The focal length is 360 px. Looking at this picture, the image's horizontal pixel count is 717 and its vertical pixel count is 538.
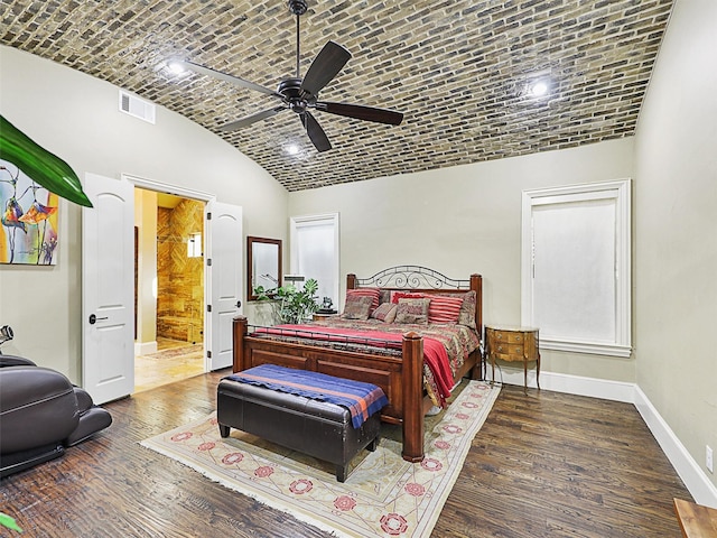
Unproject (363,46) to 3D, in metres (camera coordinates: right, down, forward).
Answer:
(0.05, -2.09, 3.40)

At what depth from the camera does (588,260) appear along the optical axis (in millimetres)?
4266

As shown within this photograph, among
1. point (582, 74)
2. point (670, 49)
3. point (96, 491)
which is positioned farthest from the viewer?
point (582, 74)

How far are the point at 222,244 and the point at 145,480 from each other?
332 centimetres

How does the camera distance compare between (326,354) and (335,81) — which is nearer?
(326,354)

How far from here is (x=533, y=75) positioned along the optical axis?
3488 mm

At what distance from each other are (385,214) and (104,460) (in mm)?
4362

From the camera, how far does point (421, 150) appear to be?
4902 mm

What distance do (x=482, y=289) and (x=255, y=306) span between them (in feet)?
11.4

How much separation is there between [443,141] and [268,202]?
3.08 meters

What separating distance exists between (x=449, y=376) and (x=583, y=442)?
120 cm

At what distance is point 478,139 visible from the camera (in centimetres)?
449

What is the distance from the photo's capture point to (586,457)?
2795 mm

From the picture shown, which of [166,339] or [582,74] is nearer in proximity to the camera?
[582,74]

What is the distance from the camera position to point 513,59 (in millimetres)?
3334

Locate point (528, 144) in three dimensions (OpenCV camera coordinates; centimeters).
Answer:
(208, -153, 443)

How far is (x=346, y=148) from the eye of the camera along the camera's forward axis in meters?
5.16

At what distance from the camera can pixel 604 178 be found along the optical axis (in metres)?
4.16

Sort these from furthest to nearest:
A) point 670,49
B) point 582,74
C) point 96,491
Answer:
point 582,74
point 670,49
point 96,491

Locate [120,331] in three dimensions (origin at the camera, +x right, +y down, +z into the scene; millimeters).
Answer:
(-2662, 695, 4047)

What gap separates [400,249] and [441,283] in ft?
2.68

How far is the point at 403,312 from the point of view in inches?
182

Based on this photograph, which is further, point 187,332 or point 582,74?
point 187,332
